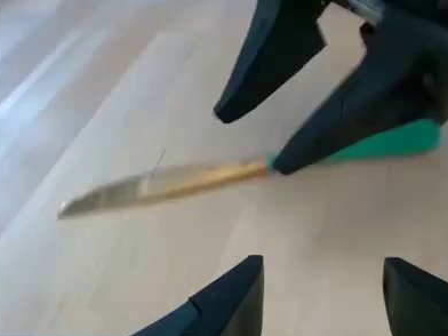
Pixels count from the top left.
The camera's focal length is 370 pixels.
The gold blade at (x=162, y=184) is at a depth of 23.0 cm.
